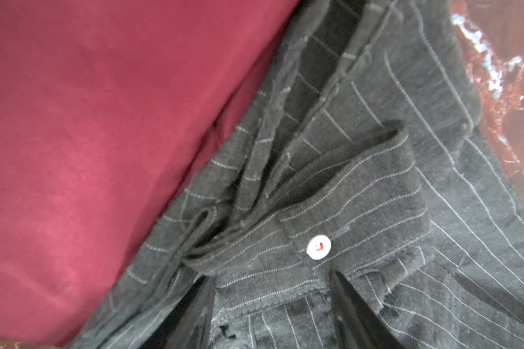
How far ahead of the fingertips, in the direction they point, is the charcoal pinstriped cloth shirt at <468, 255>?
3.3 cm
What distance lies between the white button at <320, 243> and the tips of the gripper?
3.2 cm
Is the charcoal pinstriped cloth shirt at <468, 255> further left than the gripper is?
no
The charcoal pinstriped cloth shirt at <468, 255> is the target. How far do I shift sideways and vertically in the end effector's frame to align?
right 13.3 cm, then down 2.0 cm
